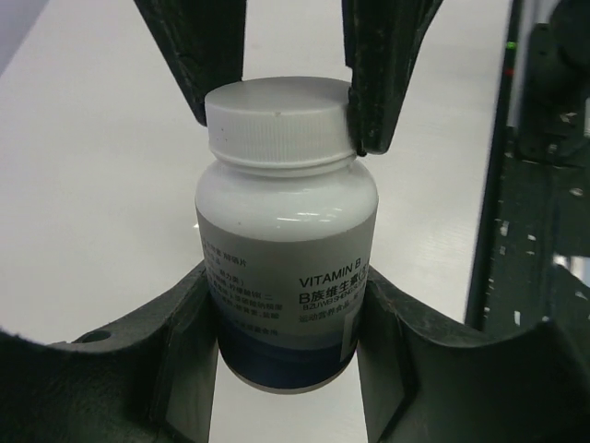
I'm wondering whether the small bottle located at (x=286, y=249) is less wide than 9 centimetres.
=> Yes
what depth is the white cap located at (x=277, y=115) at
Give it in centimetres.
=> 7 centimetres
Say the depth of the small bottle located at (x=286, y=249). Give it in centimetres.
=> 8 centimetres
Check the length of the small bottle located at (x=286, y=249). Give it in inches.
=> 4 inches
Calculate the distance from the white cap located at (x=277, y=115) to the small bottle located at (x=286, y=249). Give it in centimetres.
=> 3 centimetres
